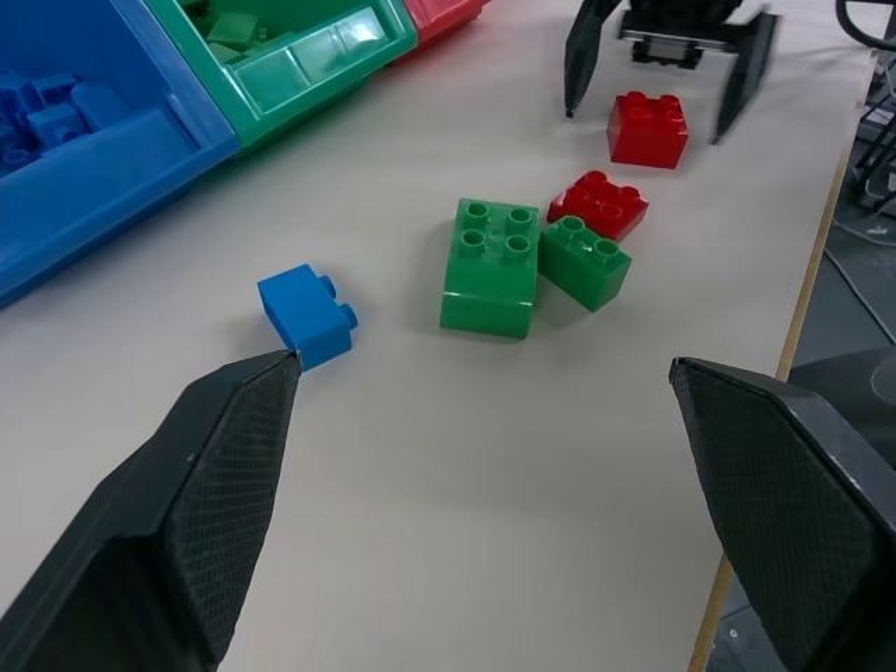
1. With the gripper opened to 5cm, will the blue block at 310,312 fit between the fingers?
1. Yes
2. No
1
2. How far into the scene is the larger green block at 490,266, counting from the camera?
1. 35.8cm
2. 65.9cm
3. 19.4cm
3
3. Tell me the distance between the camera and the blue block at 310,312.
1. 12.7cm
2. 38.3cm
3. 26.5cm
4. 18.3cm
4
